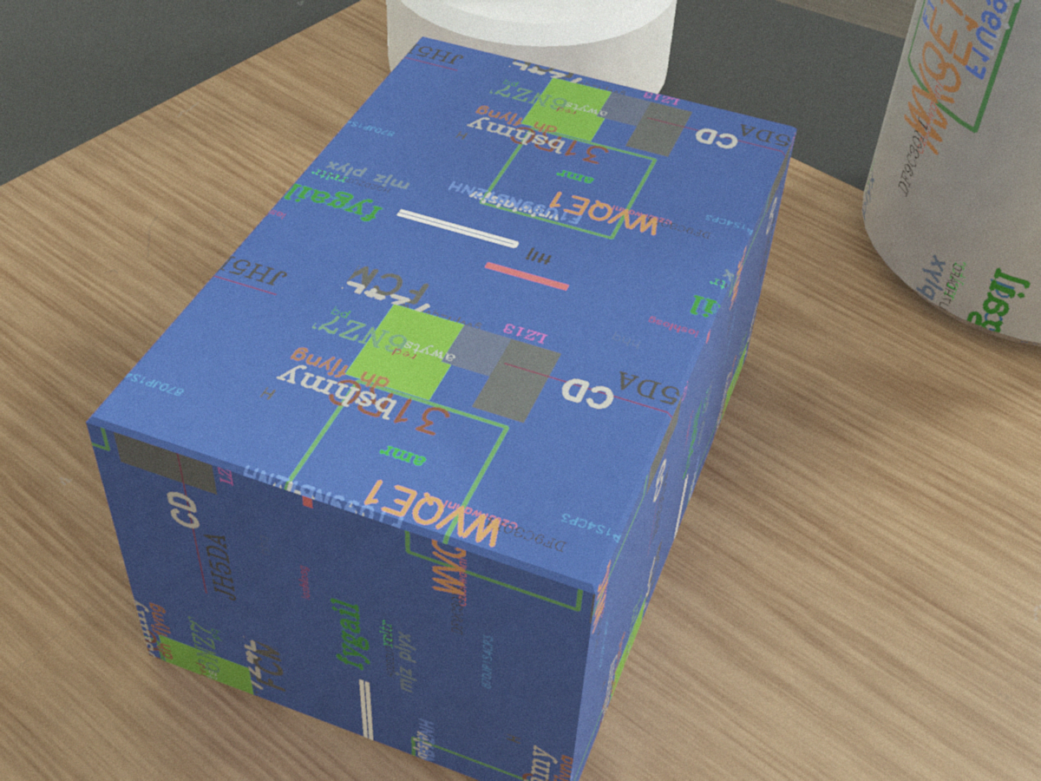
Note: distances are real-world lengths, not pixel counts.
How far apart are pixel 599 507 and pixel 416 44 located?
0.126 metres

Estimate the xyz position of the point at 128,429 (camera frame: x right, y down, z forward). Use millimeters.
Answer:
(-57, 6, 195)

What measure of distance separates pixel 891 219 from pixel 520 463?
156mm

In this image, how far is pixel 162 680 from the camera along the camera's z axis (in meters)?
0.237

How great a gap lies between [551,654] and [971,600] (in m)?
0.104

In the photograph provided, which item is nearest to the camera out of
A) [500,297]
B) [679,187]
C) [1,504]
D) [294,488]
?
[294,488]

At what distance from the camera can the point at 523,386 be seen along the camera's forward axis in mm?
205

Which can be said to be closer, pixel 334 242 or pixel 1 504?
pixel 334 242

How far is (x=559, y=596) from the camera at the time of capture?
0.182 meters

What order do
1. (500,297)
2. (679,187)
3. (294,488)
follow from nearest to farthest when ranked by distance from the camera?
(294,488) < (500,297) < (679,187)

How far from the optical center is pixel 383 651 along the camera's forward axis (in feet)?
0.685

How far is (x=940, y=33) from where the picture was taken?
281mm

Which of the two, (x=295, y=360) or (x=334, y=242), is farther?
(x=334, y=242)

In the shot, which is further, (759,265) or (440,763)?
(759,265)

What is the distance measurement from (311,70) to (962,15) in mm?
184

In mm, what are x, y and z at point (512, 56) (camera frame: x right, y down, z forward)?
(-2, -84, 337)

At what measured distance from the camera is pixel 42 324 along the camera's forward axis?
301 millimetres

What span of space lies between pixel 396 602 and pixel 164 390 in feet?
0.155

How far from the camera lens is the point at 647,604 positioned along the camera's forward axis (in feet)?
0.822

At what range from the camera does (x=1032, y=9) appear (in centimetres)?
25.7

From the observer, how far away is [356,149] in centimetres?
24.7

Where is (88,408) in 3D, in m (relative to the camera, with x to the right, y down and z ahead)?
(-0.091, 0.004, 0.283)

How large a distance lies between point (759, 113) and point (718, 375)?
0.486 ft
